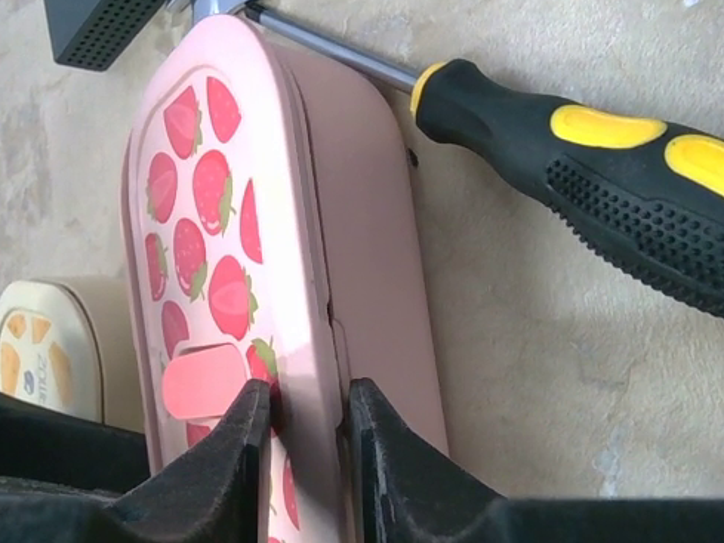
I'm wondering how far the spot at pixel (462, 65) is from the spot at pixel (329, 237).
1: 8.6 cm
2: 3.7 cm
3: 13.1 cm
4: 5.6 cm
4
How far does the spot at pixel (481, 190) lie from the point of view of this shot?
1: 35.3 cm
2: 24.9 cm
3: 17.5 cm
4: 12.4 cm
3
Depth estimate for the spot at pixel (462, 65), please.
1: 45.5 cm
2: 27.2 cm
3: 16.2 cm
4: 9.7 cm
3
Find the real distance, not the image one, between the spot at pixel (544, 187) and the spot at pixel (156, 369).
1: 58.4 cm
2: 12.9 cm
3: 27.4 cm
2
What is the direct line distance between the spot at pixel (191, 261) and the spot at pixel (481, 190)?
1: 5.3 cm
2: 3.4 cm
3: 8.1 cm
3
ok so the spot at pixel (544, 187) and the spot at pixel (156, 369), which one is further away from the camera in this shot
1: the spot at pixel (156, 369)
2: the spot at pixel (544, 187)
1
